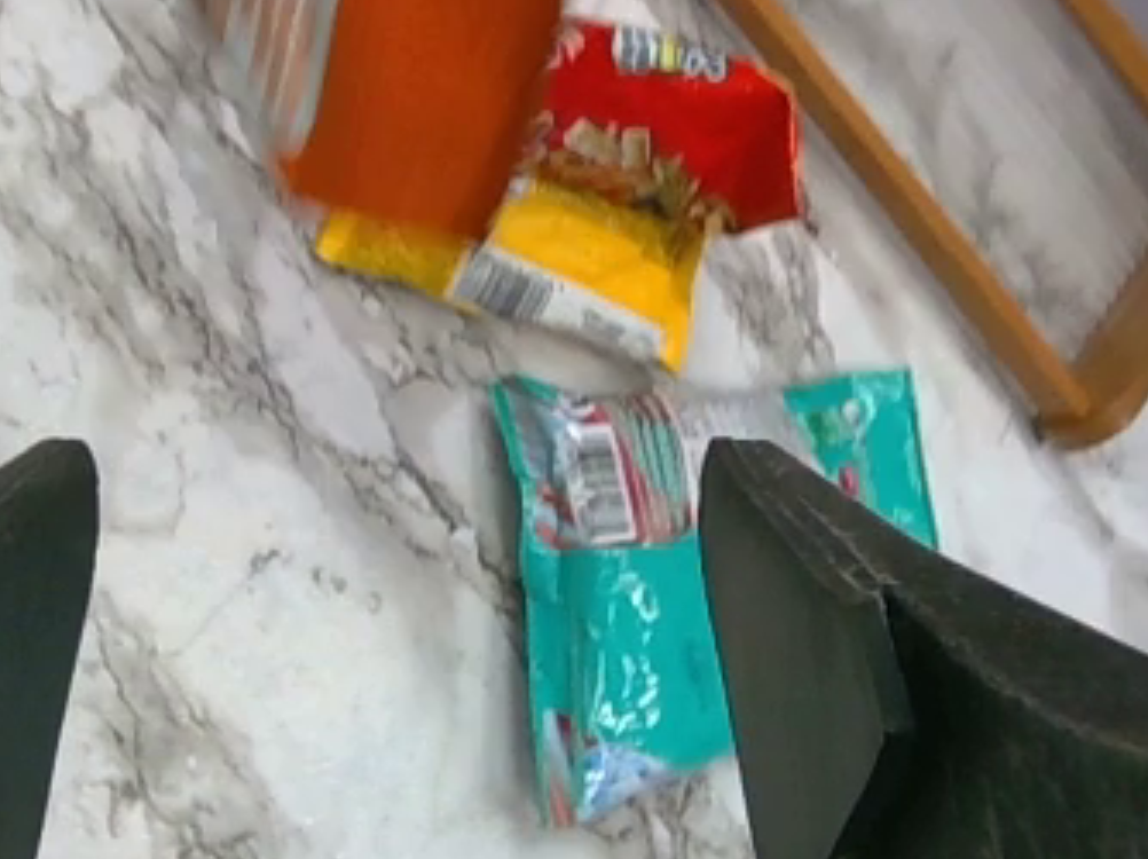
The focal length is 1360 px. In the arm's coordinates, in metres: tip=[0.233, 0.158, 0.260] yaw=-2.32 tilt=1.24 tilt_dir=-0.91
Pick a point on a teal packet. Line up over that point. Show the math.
Teal packet: at (627, 668)
Spot straight below the gripper: (32, 631)
Offset right in the picture ≈ 0.163 m
Offset up in the picture ≈ -0.009 m
Picture right, in the arm's axes = (cos(yaw), sin(yaw)) = (cos(-2.32), sin(-2.32)) = (-0.681, -0.732)
Picture up, in the arm's axes = (-sin(yaw), cos(yaw)) = (0.732, -0.681)
Move = offset right × picture right + offset up × picture up = 0.163 × (-0.681, -0.732) + (-0.009) × (0.732, -0.681) = (-0.118, -0.113) m
Goal = tip + move = (0.233, 0.158) + (-0.118, -0.113) = (0.115, 0.045) m
Length of the move = √((-0.118)² + (-0.113)²) = 0.163 m
Lined up before moving (within 0.02 m)? 0.163 ≥ 0.02, so no
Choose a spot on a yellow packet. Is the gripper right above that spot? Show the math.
Yellow packet: at (586, 269)
Spot straight below the gripper: (32, 631)
Offset right in the picture ≈ 0.157 m
Offset up in the picture ≈ 0.113 m
Picture right, in the arm's axes = (cos(yaw), sin(yaw)) = (cos(-2.32), sin(-2.32)) = (-0.681, -0.732)
Picture up, in the arm's axes = (-sin(yaw), cos(yaw)) = (0.732, -0.681)
Move = offset right × picture right + offset up × picture up = 0.157 × (-0.681, -0.732) + 0.113 × (0.732, -0.681) = (-0.024, -0.192) m
Goal = tip + move = (0.233, 0.158) + (-0.024, -0.192) = (0.209, -0.034) m
Length of the move = √((-0.024)² + (-0.192)²) = 0.193 m
Lined up (within 0.02 m)? 0.193 ≥ 0.02, so no
